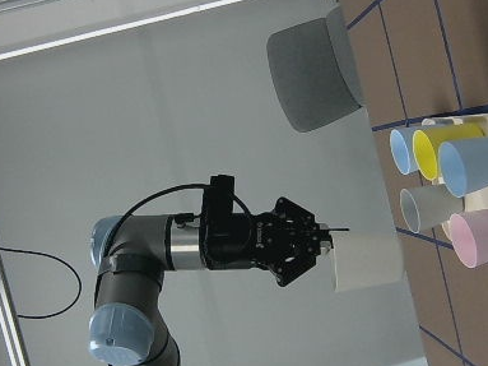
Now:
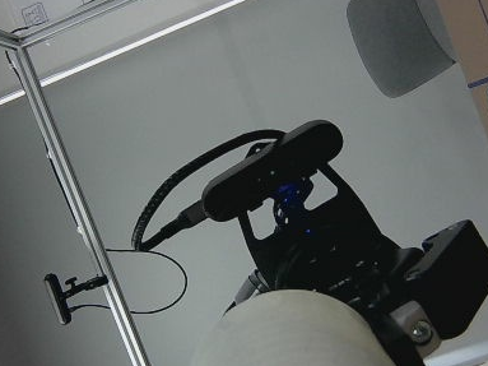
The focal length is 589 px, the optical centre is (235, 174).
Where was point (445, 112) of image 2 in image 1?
[347, 153]
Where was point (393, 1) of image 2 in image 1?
[311, 42]
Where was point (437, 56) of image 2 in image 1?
[346, 99]
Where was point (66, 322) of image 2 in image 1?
out of view
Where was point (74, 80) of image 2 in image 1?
out of view
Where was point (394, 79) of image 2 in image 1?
[304, 115]
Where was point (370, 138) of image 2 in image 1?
[275, 168]
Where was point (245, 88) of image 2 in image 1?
[160, 104]
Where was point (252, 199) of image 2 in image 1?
moved
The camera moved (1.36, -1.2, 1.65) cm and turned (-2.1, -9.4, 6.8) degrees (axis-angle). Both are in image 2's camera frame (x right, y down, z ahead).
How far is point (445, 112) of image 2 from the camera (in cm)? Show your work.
In image 1: (347, 153)
Lens distortion: small
With the camera's turn undone = (347, 153) rotated by (2.1, 9.4, -6.8) degrees = (447, 110)
Parallax in x = 447 − 445 = 2 px, too small to triangulate
Depth by eye ≈ 226.3 cm
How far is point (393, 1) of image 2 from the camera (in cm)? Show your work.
In image 1: (311, 42)
Lens distortion: small
With the camera's turn undone = (311, 42) rotated by (2.1, 9.4, -6.8) degrees = (395, 0)
Parallax in x = 395 − 393 = 2 px, too small to triangulate
Depth by eye ≈ 203.8 cm
